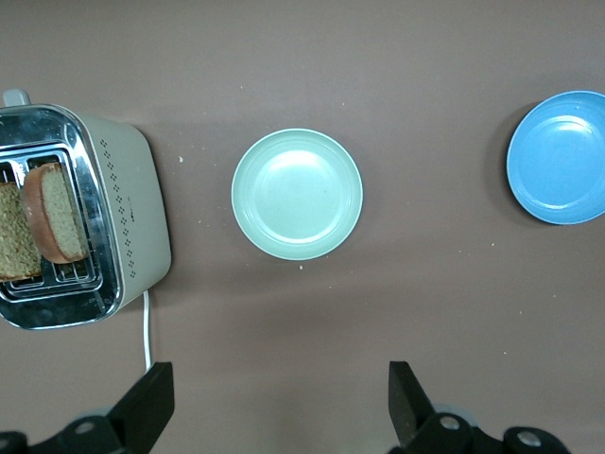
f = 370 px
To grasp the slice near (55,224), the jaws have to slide left.
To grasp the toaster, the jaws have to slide left.
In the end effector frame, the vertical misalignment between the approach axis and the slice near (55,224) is 51 mm up.
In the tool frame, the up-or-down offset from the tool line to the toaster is 126 mm up.
